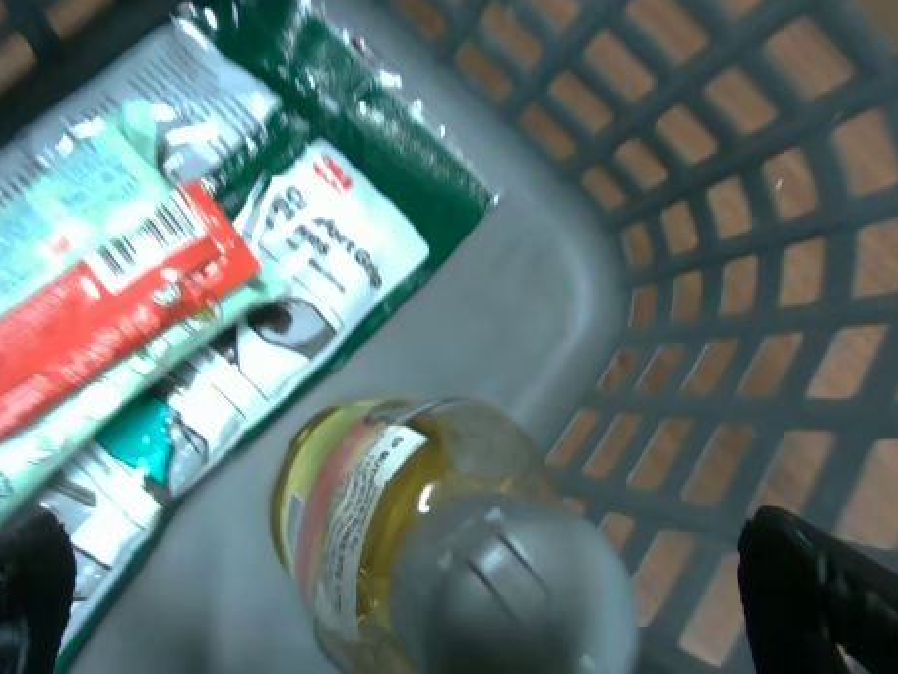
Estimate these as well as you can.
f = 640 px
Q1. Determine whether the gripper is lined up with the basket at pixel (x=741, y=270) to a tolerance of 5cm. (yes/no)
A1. no

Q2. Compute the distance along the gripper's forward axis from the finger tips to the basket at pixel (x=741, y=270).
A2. 12.8cm

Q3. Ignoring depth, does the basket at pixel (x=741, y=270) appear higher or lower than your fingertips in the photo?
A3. higher

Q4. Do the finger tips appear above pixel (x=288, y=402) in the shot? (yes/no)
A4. no

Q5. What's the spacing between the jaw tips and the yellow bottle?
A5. 1.3cm

